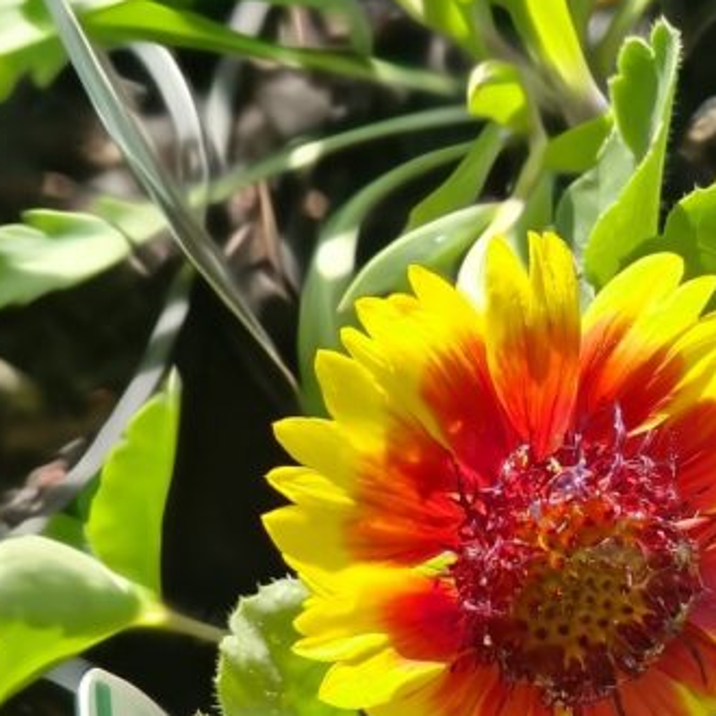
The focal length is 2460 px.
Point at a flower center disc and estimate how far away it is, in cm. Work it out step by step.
Position in the image: (576, 569)
Endpoints: (545, 699), (617, 435)
Size in pixels = √((617 − 545)² + (699 − 435)²) = 274 px
Physical size ≈ 3.0 cm
Distance from the camera = focal length × physical size ÷ size in pixels = 2460 × 3.0 ÷ 274 = 26.9 cm
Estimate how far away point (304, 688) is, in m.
0.280
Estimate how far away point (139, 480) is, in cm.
31.5
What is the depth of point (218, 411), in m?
0.370
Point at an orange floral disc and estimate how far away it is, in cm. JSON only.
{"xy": [556, 539], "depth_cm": 27.3}
